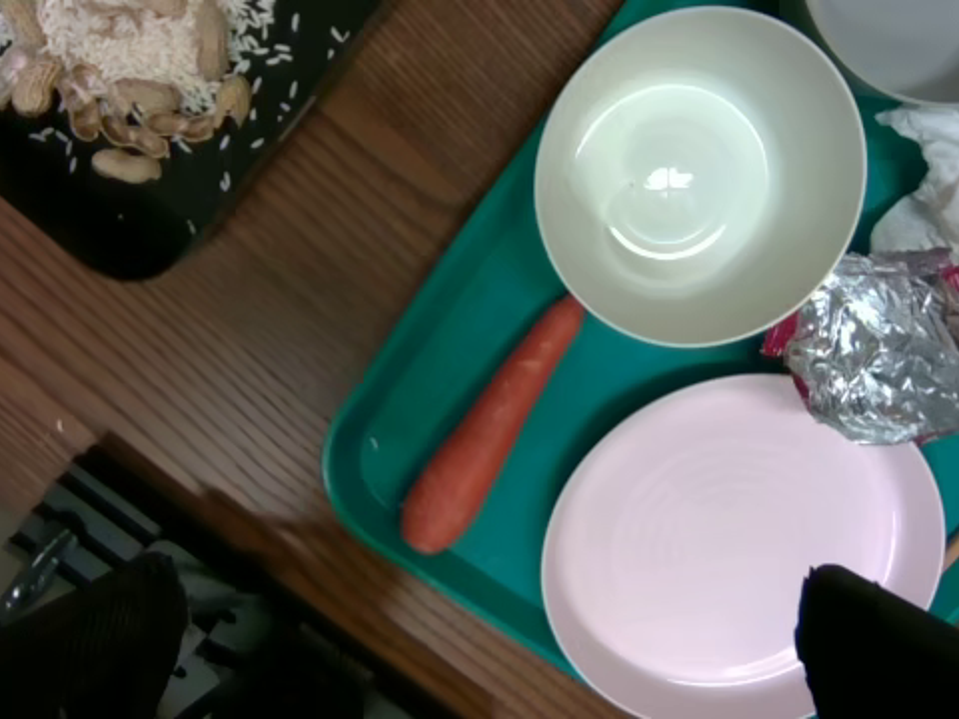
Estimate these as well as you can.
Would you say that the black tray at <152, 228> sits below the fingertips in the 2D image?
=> no
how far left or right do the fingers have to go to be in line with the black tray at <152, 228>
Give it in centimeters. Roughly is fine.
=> 15 centimeters left
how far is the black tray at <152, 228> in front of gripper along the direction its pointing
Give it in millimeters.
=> 206 millimeters
